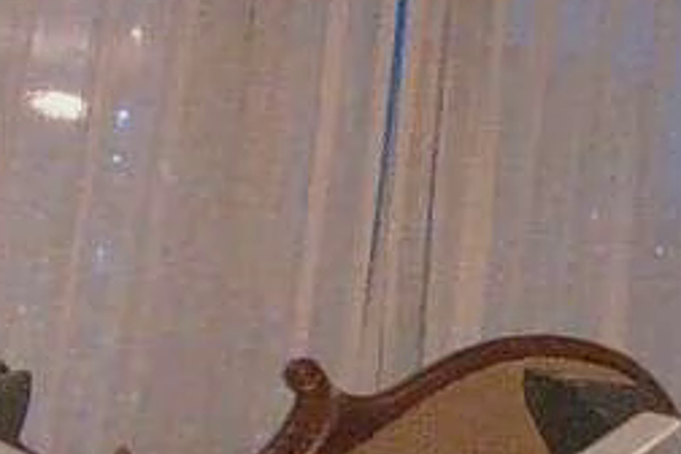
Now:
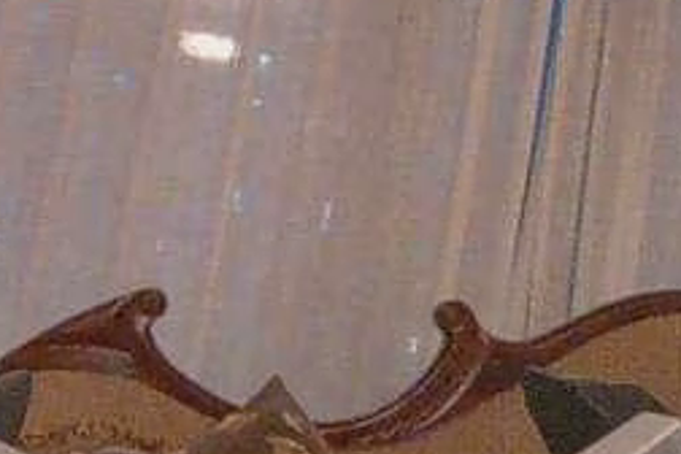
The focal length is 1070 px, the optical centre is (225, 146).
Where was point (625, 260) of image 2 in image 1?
[470, 310]
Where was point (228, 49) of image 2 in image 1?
[73, 109]
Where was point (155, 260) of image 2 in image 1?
[2, 329]
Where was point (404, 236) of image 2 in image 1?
[255, 293]
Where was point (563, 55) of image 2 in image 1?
[404, 108]
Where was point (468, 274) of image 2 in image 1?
[318, 330]
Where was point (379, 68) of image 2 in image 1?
[225, 125]
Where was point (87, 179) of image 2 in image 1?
out of view
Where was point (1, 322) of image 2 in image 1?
out of view
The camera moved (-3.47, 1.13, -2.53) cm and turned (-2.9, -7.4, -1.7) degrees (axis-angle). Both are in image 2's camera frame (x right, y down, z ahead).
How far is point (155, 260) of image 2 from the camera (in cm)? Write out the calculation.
In image 1: (2, 329)
Lens distortion: small
Corrected for the turn = (2, 329) rotated by (2.9, 7.4, 1.7) degrees = (140, 266)
Shift in x = 140 - 155 = -15 px
Pixels from centre = 140 - 225 = -85 px
Depth = (focal length × move right - pixels from centre × move ahead) / shift = (1070 × (-3.47) - (-85) × (-2.53)) / (-15) = (-3712.9 - 215.05) / (-15) = -3927.95 / (-15) = 261.9 cm
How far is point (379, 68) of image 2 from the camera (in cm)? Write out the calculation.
In image 1: (225, 125)
Lens distortion: small
Corrected for the turn = (225, 125) rotated by (2.9, 7.4, 1.7) degrees = (366, 72)
Shift in x = 366 - 379 = -13 px
Pixels from centre = 366 - 225 = 141 px
Depth = (focal length × move right - pixels from centre × move ahead) / shift = (1070 × (-3.47) - 141 × (-2.53)) / (-13) = (-3712.9 - (-356.73)) / (-13) = -3356.17 / (-13) = 258.2 cm
